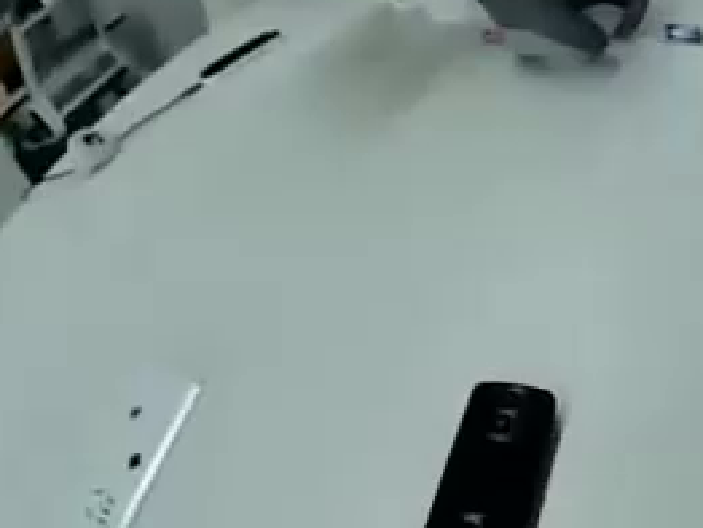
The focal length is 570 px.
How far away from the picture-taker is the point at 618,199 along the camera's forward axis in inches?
11.83

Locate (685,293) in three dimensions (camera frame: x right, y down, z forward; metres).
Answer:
(0.158, 0.009, 0.239)

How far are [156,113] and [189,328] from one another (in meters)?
0.458

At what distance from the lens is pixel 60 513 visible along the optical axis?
11.67 inches

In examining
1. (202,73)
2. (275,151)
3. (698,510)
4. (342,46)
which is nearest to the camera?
(698,510)

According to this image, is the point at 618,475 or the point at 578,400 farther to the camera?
the point at 578,400

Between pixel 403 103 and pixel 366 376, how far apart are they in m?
0.272

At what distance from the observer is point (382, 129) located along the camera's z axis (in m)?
0.442

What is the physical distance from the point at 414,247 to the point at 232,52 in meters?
0.573

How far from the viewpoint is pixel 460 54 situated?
0.508m

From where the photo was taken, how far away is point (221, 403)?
0.298 meters

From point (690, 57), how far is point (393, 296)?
0.339 m

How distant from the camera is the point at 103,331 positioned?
400 millimetres

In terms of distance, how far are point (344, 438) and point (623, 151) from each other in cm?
24.6

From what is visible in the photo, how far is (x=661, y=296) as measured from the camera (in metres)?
0.243

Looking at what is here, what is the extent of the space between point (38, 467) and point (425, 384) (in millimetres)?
277

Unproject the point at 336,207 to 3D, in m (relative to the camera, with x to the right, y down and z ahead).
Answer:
(-0.011, -0.038, 0.384)

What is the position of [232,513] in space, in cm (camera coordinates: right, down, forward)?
(-6.2, 11.2, 24.8)

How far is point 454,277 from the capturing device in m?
0.298

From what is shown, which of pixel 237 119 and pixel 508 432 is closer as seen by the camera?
pixel 508 432

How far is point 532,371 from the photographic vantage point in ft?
0.786

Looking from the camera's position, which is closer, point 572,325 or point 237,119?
point 572,325

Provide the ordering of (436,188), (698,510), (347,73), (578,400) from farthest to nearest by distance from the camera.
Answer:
1. (347,73)
2. (436,188)
3. (578,400)
4. (698,510)
